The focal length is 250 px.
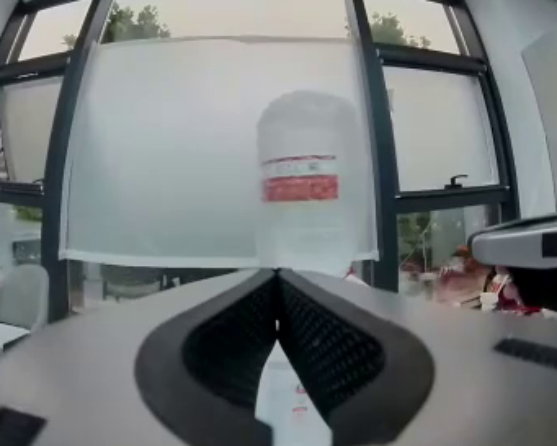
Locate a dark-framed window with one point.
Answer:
[170,144]

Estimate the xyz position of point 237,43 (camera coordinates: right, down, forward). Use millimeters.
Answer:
(-222, -952, 1071)

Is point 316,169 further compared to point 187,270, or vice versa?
point 187,270

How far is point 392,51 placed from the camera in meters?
1.055

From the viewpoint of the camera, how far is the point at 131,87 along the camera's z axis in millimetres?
1058

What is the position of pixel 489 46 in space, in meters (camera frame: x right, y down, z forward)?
(1.411, -1.028, 1.035)

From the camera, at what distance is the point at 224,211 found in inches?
44.81

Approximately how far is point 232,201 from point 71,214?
35.12 inches

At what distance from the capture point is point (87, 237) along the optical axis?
1112 mm

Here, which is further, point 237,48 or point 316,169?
point 237,48

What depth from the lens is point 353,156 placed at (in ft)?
1.791

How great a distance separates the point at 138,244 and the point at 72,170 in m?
0.558

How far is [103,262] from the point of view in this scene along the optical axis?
1.127 metres

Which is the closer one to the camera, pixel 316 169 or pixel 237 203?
pixel 316 169

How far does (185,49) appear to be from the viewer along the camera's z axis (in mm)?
1059

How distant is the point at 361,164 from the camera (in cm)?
57.6

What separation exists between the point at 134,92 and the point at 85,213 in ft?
2.286

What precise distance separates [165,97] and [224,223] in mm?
717
